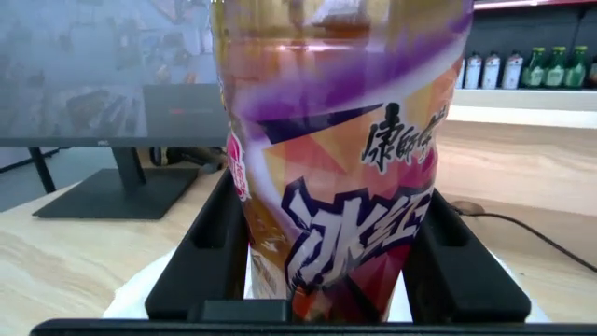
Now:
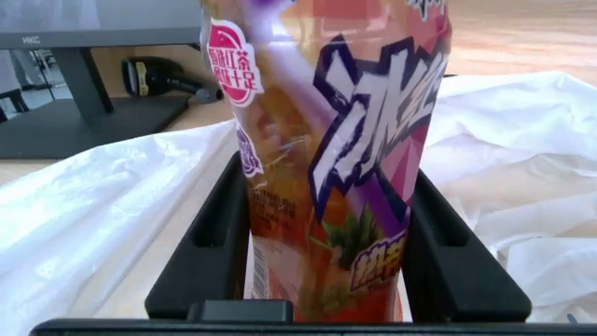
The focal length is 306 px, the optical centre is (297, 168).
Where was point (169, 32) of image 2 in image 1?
[190, 140]
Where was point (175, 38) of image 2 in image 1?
[194, 144]
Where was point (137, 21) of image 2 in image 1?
[171, 133]
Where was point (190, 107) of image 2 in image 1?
[199, 177]
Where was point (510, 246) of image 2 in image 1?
hidden
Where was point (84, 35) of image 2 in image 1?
[136, 139]
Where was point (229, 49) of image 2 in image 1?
moved
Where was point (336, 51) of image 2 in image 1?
moved
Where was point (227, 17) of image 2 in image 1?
moved
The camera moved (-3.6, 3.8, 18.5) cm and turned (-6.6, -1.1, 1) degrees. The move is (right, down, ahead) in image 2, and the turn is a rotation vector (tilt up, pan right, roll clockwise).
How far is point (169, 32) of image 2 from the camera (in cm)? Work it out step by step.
In image 1: (190, 140)
Lens distortion: small
Without the rotation = (190, 140) rotated by (6.6, 1.1, -1) degrees = (194, 106)
Shift in y = 106 − 32 = 74 px
Pixels from centre = 106 − 168 = -62 px
Depth = (focal length × move down − pixels from centre × move ahead) / shift = (306 × 3.8 − (-62) × 18.5) / 74 = (1162.8 − (-1147)) / 74 = 2309.8 / 74 = 31.2 cm
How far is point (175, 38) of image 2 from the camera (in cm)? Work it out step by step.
In image 1: (194, 144)
Lens distortion: small
Without the rotation = (194, 144) rotated by (6.6, 1.1, -1) degrees = (198, 110)
Shift in y = 110 − 38 = 72 px
Pixels from centre = 110 − 168 = -58 px
Depth = (focal length × move down − pixels from centre × move ahead) / shift = (306 × 3.8 − (-58) × 18.5) / 72 = (1162.8 − (-1073)) / 72 = 2235.8 / 72 = 31.1 cm
